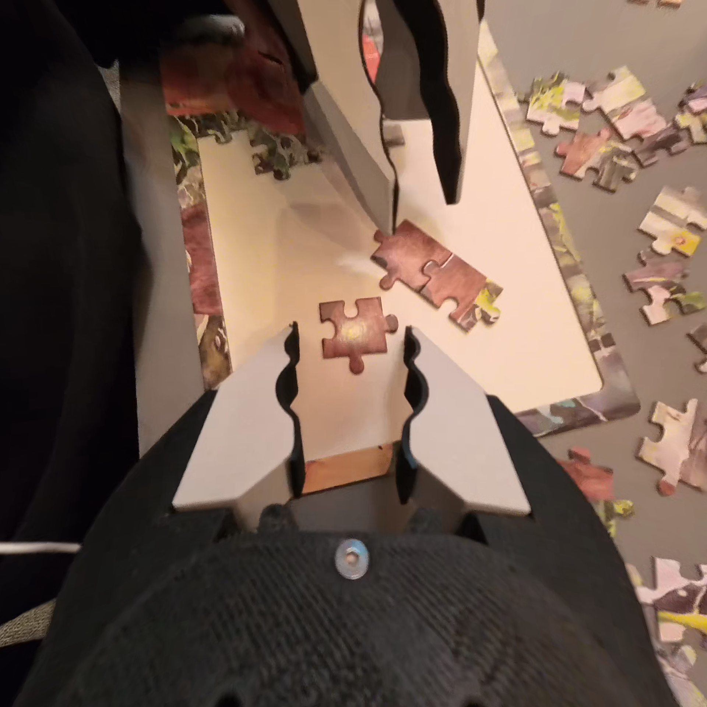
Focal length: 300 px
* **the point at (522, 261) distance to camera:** 167 millimeters
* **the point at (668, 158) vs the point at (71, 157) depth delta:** 32 millimeters
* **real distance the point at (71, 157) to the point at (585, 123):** 290 millimeters
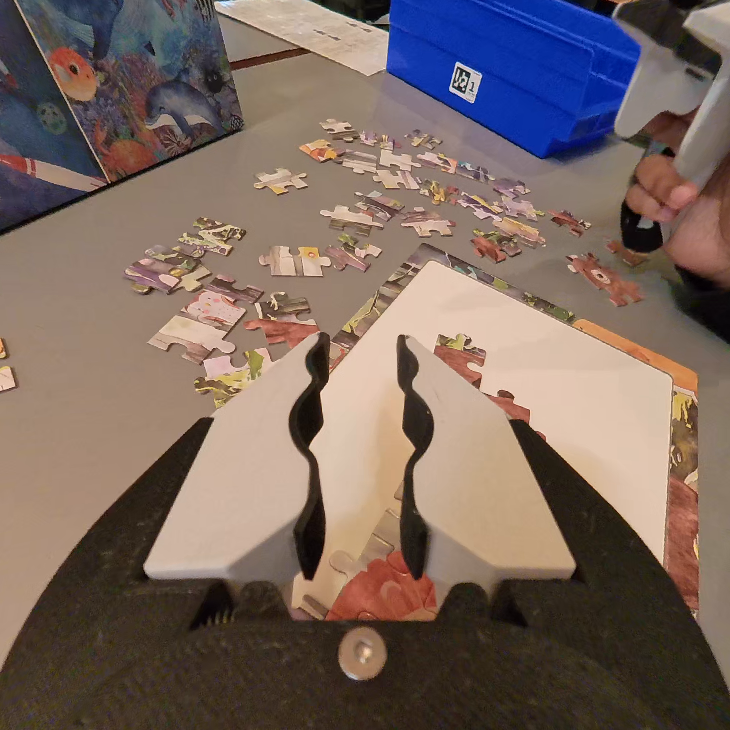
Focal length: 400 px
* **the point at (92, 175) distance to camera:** 282 millimeters
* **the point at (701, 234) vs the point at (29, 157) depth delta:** 43 millimeters
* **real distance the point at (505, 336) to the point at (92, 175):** 302 millimeters
